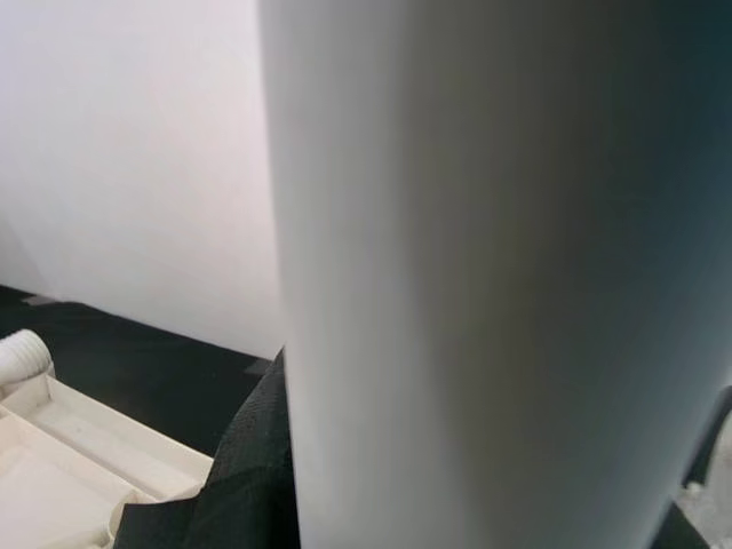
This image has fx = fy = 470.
[request] Depth of the point at (492, 368) from the viewer?
[reply] 62mm
[request] Quick one: depth of the point at (470, 360)?
[reply] 62mm
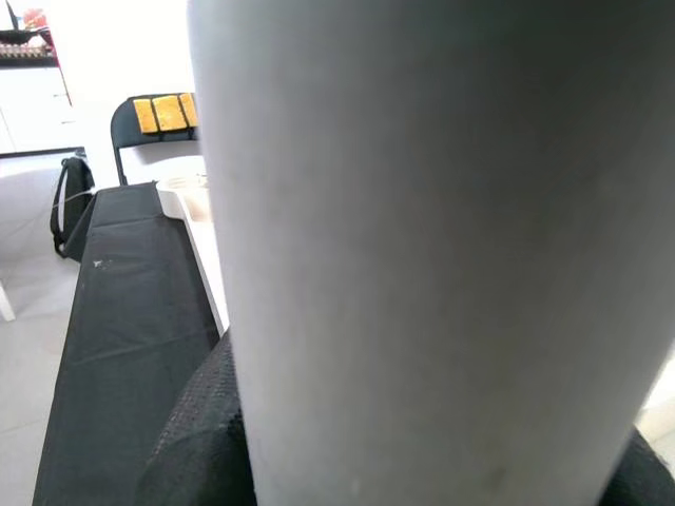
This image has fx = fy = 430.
[request] Depth of the point at (71, 434) from the viewer?
[reply] 244mm
[request] Quick one: depth of the point at (54, 460)?
[reply] 232mm
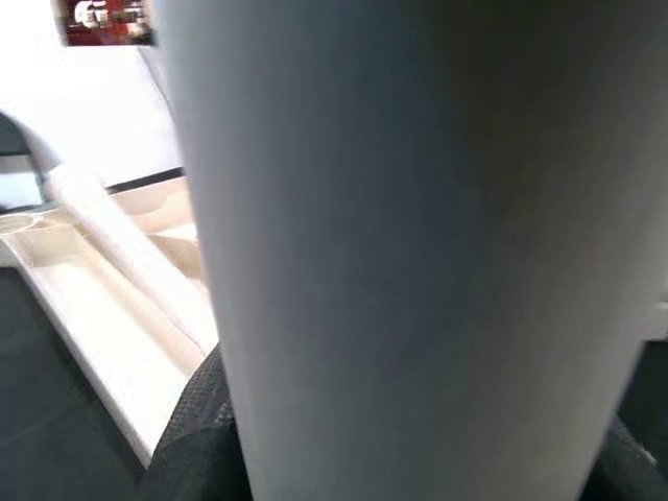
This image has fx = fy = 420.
[request] Depth of the point at (196, 414) from the viewer?
[reply] 64mm
[request] Quick one: depth of the point at (640, 454)?
[reply] 64mm
